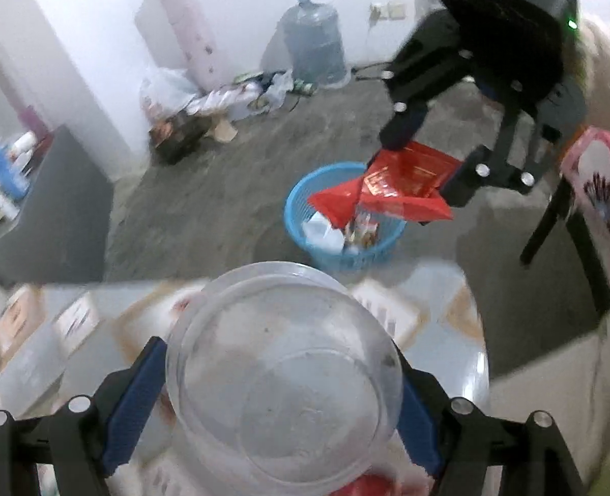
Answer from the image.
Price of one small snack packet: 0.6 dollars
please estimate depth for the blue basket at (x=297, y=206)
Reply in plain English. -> It's about 67.6 centimeters away.
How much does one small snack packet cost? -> One small snack packet costs 0.6 dollars.
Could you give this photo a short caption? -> Two robotic grippers at work in a room, one holding a clear plastic container and the other a shiny packet.
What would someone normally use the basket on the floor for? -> Holding rubbish or small items
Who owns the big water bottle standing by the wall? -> The photo can't tell me who owns the bottle.
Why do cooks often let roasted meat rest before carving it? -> Resting lets the juices settle back into the meat, so less runs out when it's cut.
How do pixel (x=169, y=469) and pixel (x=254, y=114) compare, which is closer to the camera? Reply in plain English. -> I'd say pixel (x=169, y=469).
